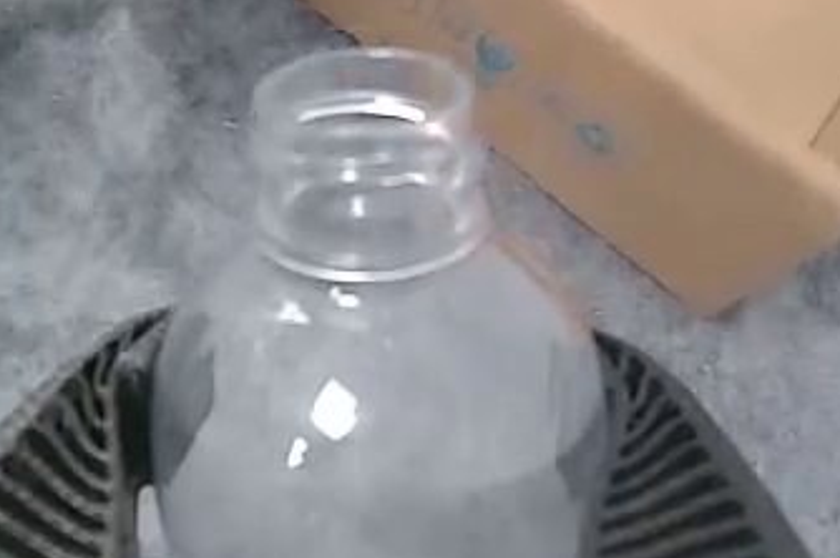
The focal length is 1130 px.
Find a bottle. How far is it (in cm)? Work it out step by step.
Pixel: (378, 400)
Endpoints: (152, 402), (602, 402)
Size in pixels = 602 − 152 = 450 px
Real size ≈ 4.6 cm
Distance = focal length × real size ÷ size in pixels = 1130 × 4.6 ÷ 450 = 11.6 cm
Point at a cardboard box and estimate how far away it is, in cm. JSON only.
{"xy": [723, 99], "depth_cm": 17.5}
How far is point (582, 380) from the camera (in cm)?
11.5
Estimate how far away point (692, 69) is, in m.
0.18
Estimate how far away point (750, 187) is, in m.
0.18
